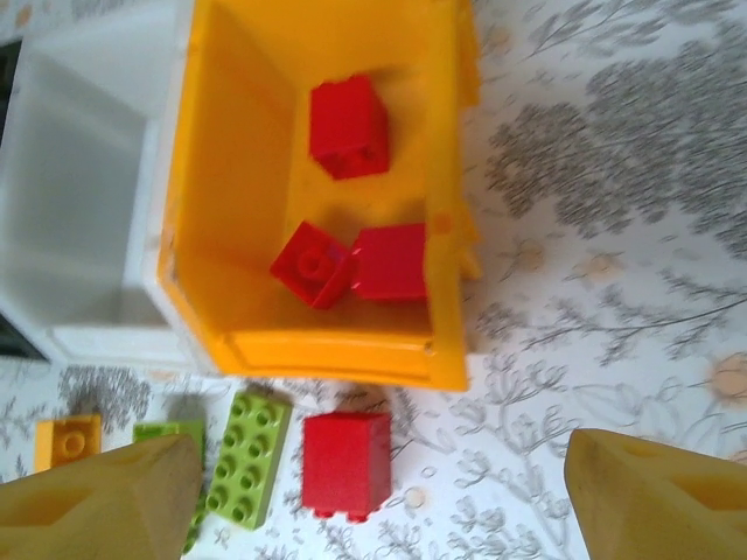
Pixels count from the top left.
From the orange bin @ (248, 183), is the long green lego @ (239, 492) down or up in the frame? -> down
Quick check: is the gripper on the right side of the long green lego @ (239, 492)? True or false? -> true
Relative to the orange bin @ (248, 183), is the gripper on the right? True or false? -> true
